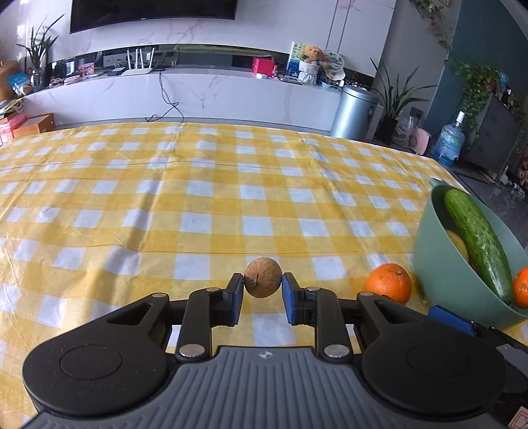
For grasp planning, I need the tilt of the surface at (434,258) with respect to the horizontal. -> 75 deg
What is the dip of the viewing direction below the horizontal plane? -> 40 deg
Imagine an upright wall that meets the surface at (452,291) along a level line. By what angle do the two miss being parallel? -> 15 deg
